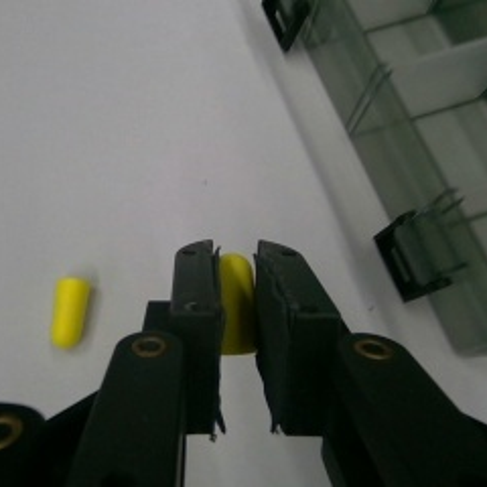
Query: How wide does the small yellow earplug @ (72, 287) measure?
(a) 1.1 centimetres
(b) 2.2 centimetres
Result: (a) 1.1 centimetres
Query: Let me know the depth of the small yellow earplug @ (72, 287).
(a) 37.0 centimetres
(b) 15.7 centimetres
(c) 10.3 centimetres
(d) 24.1 centimetres
Result: (b) 15.7 centimetres
Query: Measure longest side of the small yellow earplug @ (72, 287).
(a) 1.4 centimetres
(b) 2.4 centimetres
Result: (b) 2.4 centimetres
